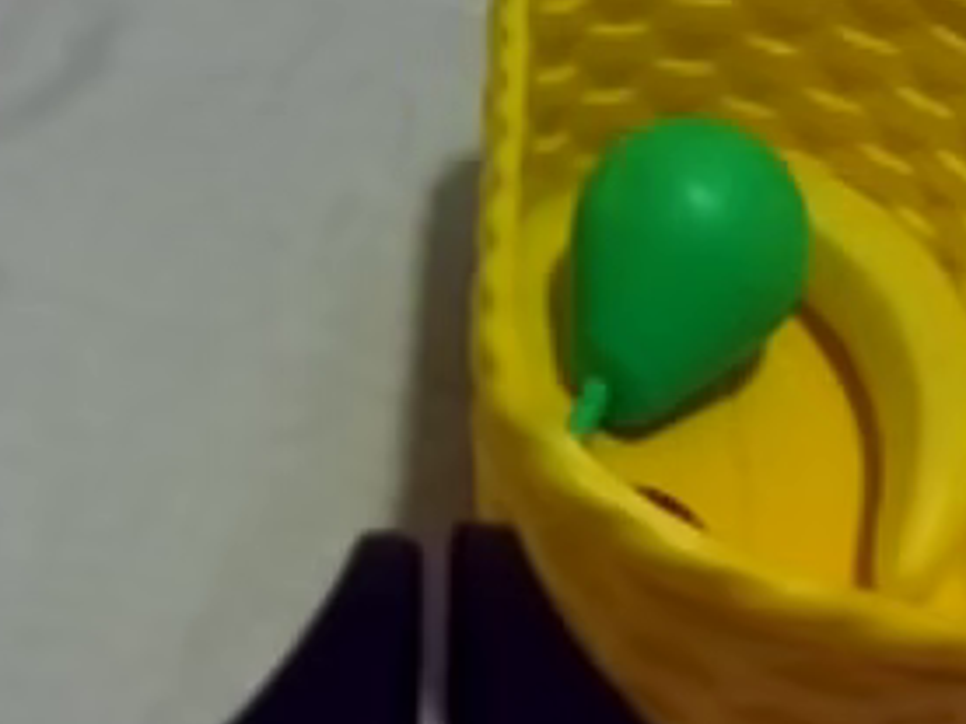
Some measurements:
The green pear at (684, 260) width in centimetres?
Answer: about 6.1 centimetres
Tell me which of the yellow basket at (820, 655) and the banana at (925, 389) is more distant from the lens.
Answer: the banana
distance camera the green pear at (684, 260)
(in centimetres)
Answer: about 32.1 centimetres
